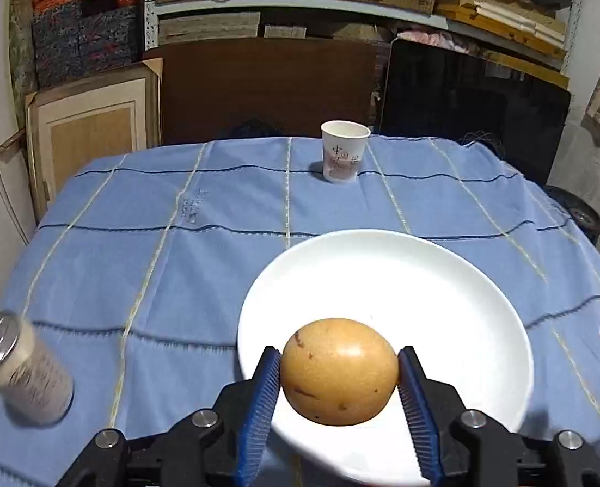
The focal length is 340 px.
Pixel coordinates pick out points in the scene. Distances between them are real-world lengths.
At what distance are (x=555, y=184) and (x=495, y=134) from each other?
563 millimetres

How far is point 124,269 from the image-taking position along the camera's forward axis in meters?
0.344

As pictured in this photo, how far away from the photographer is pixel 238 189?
1.573ft

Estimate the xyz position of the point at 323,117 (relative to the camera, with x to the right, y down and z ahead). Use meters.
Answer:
(0.085, -0.505, 1.275)

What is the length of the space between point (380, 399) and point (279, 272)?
21.1 cm

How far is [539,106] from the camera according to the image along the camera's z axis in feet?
3.885

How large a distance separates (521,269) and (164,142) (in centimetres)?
126.6

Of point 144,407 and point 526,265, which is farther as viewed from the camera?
point 526,265

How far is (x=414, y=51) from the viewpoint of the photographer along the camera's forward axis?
105.8 centimetres

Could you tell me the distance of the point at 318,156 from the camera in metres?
0.576

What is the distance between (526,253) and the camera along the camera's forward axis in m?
0.375

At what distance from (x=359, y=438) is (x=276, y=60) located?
1.252 metres

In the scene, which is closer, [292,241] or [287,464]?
[287,464]

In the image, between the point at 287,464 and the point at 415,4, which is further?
the point at 415,4

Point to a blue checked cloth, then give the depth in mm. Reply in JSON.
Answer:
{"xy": [179, 269], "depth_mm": 350}

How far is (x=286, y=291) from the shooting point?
0.995ft

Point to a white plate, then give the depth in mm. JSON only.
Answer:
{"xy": [397, 285], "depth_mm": 332}

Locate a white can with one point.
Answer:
[24, 369]

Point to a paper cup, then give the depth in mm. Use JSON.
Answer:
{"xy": [343, 152], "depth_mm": 470}

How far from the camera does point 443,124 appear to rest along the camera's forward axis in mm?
1229

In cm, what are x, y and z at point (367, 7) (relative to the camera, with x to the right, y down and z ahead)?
(22.7, -91.9, 104.1)
